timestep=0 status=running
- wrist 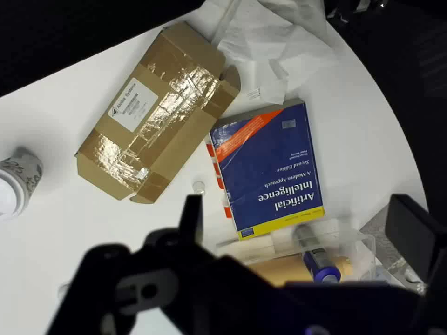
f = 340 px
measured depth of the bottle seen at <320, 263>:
62.6 centimetres
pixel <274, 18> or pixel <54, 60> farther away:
pixel <54, 60>
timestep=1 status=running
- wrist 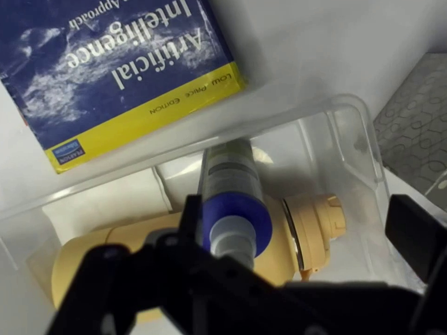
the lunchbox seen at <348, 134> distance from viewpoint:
26.6 centimetres
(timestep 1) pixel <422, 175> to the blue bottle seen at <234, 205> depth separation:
3.5 centimetres
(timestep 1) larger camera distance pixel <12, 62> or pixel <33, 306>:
pixel <33, 306>
